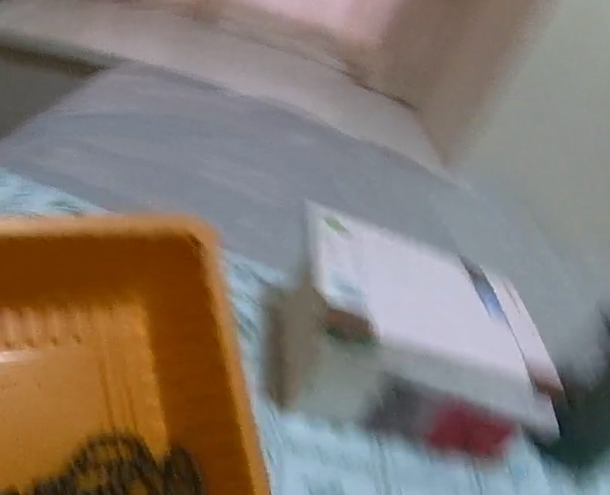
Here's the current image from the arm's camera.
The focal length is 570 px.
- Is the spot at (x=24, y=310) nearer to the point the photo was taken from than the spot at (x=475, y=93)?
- Yes.
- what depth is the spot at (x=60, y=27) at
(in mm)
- 1246 mm.
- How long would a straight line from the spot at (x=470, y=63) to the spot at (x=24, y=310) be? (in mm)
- 1380 mm.
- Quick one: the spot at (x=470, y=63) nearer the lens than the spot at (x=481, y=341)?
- No.
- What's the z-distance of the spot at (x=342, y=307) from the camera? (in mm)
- 392 mm.
